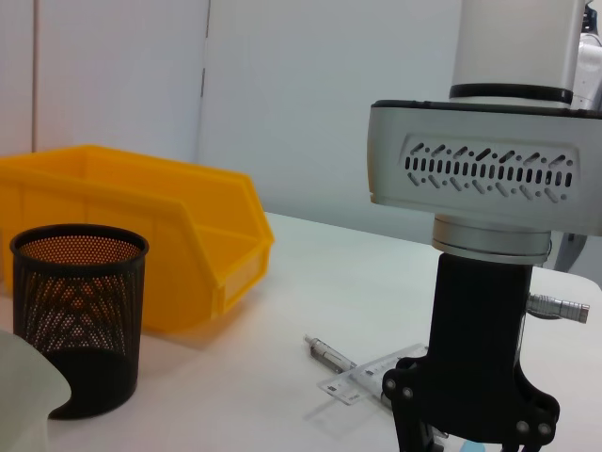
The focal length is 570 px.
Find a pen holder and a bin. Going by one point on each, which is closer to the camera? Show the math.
Pen holder: at (81, 315), depth ≈ 34.7 cm
Bin: at (141, 245), depth ≈ 39.1 cm
Comparison: 34.7 < 39.1
Closer to the camera: pen holder
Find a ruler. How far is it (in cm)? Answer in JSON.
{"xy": [372, 376], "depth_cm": 43.8}
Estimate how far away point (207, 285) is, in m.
0.448
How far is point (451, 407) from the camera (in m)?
0.253
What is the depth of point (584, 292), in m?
0.722
